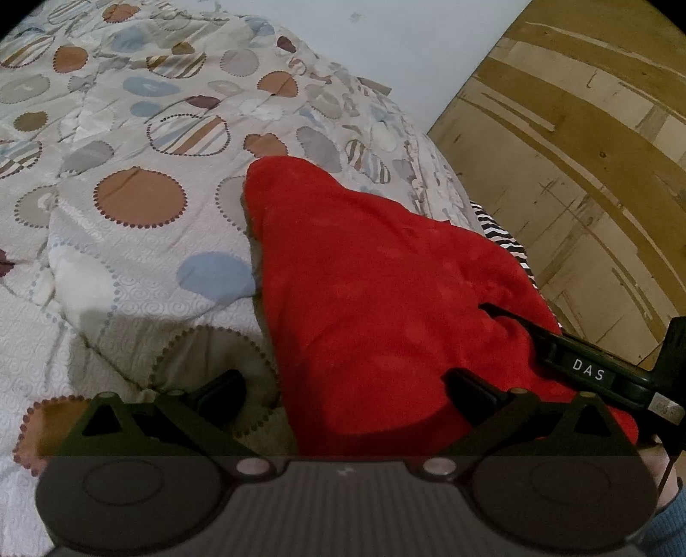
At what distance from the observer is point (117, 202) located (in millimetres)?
152

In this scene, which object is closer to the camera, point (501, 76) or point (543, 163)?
point (543, 163)

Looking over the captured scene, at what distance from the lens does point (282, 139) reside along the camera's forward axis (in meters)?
0.30

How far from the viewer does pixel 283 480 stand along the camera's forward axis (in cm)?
5.3

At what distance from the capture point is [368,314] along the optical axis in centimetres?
13.7

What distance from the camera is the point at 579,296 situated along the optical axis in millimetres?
686

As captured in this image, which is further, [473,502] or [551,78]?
[551,78]

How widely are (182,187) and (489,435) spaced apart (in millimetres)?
224

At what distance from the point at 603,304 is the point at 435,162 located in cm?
56.4

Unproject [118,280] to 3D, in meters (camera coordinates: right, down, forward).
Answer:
(-0.110, -0.008, 0.125)

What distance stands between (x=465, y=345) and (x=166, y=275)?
0.16m

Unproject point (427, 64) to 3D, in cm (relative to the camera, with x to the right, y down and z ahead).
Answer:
(36.6, -105.2, 112.3)

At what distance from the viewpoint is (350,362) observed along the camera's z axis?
0.12 meters

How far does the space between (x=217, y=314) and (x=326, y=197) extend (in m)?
0.10

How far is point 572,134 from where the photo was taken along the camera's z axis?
728mm

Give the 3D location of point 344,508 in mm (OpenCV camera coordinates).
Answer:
(0, 36, 46)

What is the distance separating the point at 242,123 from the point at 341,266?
0.23 meters

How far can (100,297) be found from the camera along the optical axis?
0.373 ft

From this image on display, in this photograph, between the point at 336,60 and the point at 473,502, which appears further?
the point at 336,60

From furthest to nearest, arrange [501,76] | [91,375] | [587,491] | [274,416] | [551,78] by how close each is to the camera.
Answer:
[501,76], [551,78], [274,416], [91,375], [587,491]

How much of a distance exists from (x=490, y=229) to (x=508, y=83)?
85.7 centimetres

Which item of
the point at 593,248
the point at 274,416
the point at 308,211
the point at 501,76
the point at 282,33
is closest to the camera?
the point at 274,416

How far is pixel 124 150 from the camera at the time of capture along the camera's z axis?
0.18 m
